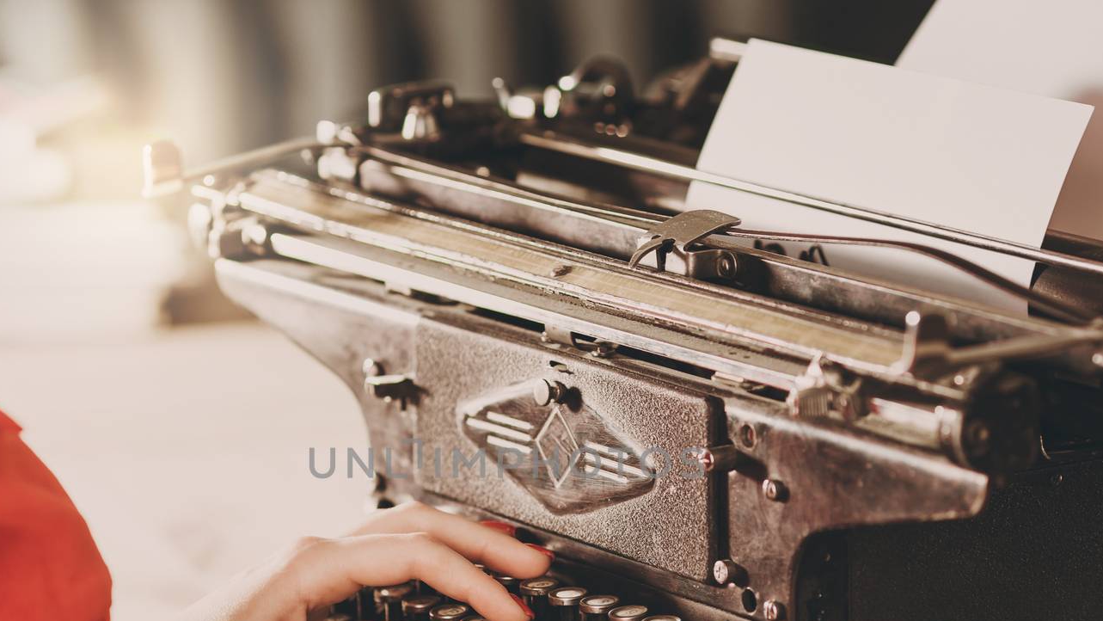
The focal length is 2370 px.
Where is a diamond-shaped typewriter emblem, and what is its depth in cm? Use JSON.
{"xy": [555, 450], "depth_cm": 107.8}
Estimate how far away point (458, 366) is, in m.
1.14
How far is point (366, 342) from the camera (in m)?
1.21
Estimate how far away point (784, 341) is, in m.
0.97
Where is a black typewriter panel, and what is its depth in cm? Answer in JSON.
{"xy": [567, 443], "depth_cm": 107.0}
